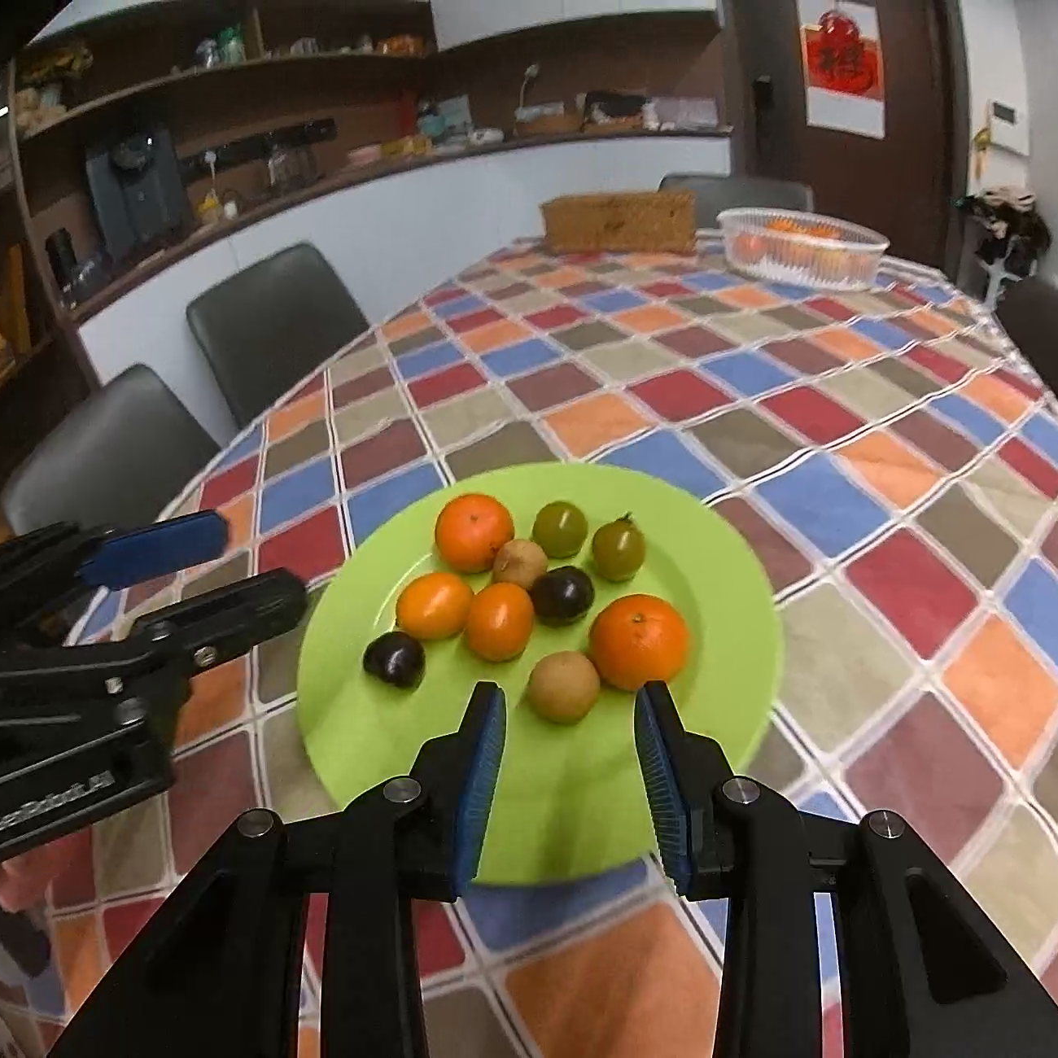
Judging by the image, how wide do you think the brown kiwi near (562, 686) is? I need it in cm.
Something like 3.0 centimetres.
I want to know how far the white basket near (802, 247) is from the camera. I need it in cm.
It's about 52.4 centimetres away.
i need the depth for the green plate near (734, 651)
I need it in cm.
It's about 19.9 centimetres away.
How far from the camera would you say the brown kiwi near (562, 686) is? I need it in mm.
Approximately 188 millimetres.
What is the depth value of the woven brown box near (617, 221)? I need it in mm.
Around 679 millimetres.
